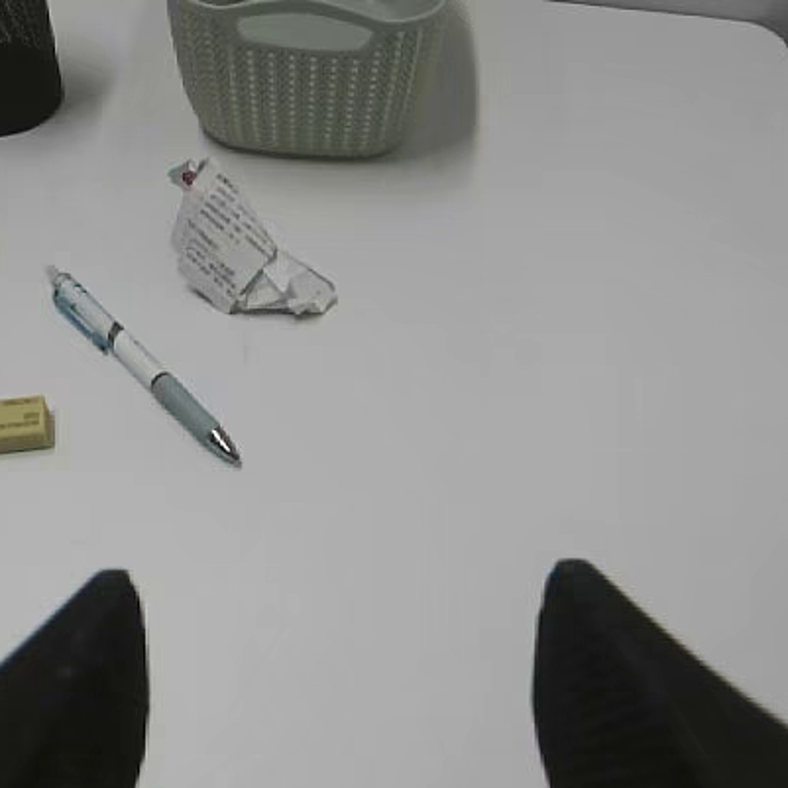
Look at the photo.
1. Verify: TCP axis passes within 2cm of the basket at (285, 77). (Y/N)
N
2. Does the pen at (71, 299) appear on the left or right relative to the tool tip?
left
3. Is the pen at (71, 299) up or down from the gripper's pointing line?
down
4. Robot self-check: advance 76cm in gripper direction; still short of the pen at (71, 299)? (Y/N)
N
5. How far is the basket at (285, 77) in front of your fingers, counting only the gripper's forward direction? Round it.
about 42cm
